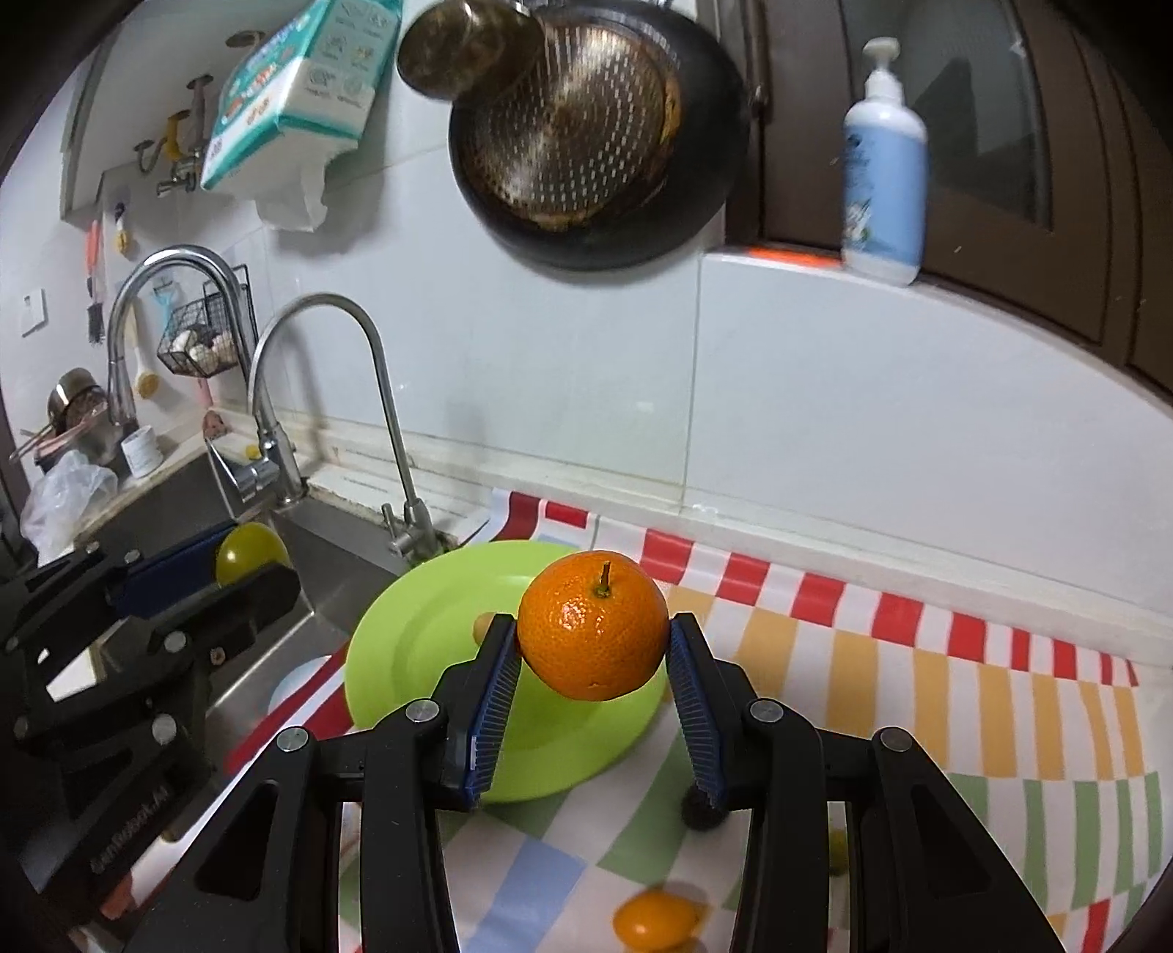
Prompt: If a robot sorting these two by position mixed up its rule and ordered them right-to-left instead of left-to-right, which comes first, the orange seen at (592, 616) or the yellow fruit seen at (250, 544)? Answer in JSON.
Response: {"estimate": "the orange"}

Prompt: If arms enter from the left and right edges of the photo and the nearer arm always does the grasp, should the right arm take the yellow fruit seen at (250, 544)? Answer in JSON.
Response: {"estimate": "no"}

